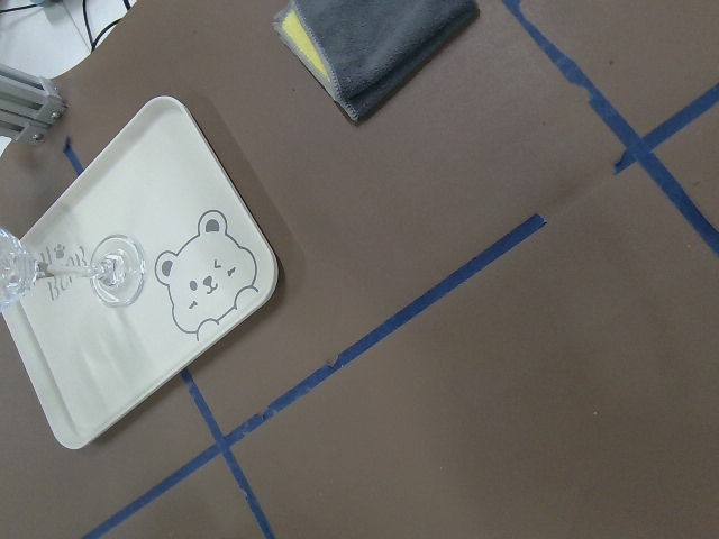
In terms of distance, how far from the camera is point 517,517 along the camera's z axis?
0.354 m

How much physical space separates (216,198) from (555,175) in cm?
28.1

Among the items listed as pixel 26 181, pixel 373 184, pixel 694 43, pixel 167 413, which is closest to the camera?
pixel 694 43

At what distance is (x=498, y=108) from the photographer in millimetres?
366

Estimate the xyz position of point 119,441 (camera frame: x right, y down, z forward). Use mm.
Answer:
(-232, 167, 498)

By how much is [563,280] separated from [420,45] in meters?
0.198

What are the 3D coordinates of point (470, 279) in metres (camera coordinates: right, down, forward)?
(0.078, 0.008, 0.371)

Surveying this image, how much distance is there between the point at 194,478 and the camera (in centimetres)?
46.1

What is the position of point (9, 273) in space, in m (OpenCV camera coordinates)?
(-0.267, 0.004, 0.393)

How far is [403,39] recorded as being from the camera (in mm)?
383

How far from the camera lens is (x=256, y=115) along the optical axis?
44.6 centimetres

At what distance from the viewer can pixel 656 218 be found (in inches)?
12.84

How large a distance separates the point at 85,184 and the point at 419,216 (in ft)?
1.137

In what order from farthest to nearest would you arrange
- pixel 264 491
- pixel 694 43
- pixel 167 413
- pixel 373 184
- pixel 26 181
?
pixel 26 181, pixel 167 413, pixel 264 491, pixel 373 184, pixel 694 43

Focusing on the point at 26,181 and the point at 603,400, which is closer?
the point at 603,400

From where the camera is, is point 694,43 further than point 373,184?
No

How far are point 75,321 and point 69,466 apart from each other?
0.147m

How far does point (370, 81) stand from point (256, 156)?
0.120m

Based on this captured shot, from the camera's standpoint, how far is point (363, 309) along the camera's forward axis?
0.403m

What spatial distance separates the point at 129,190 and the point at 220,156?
10.8cm

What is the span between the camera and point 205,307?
460 mm

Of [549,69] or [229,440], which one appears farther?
[229,440]

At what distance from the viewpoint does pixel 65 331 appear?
20.84 inches
